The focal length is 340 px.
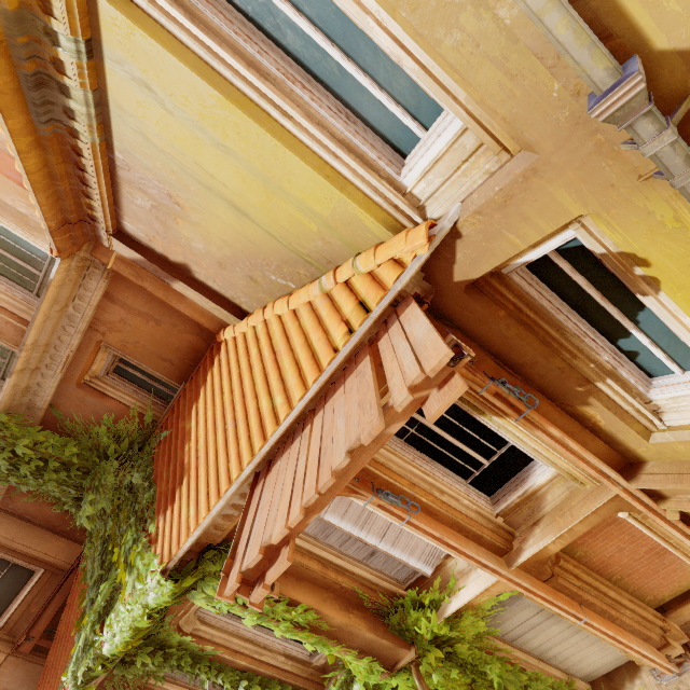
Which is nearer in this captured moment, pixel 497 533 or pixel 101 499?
pixel 497 533

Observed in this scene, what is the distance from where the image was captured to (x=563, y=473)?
509 cm

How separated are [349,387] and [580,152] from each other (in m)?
2.60

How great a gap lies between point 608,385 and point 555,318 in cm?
116

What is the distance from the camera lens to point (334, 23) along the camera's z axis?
2607 millimetres

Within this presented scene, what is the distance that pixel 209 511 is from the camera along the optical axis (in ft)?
14.1

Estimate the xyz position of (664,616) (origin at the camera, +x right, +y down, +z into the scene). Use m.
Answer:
(6.18, 5.24, 6.67)

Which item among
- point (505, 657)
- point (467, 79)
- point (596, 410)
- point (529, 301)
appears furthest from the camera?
point (505, 657)

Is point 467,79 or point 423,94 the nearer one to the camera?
point 467,79

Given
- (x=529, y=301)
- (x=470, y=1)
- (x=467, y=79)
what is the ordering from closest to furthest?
(x=470, y=1) < (x=467, y=79) < (x=529, y=301)

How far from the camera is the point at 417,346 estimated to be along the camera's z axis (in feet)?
8.98

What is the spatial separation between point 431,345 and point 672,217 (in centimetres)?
183

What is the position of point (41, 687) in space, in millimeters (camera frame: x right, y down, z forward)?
(-6086, 6864, 6918)

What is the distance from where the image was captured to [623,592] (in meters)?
6.36

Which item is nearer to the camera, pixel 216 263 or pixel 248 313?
pixel 216 263

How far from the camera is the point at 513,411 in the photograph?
420 cm

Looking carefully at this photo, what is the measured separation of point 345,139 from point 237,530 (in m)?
4.13

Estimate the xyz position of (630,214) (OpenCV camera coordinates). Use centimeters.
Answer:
(201, -92, 244)

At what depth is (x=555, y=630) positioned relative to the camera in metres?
6.68

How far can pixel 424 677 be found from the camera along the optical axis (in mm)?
6316

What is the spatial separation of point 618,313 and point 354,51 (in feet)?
11.5

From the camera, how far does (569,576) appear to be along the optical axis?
5871mm

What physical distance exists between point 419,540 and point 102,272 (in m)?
7.06
